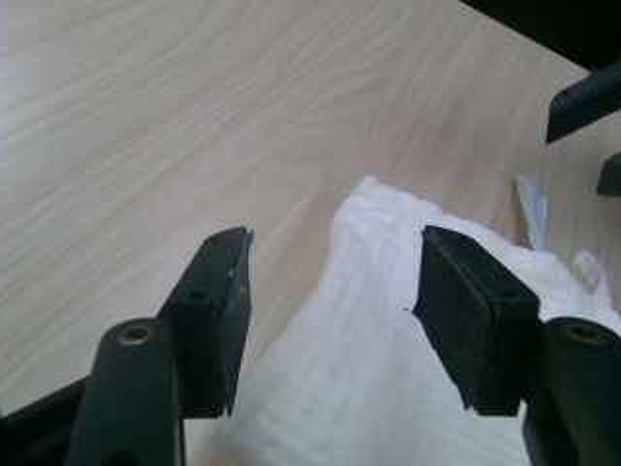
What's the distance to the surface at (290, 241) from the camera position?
About 0.201 m
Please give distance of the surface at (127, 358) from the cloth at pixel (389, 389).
About 0.131 m
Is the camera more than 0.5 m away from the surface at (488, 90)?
No
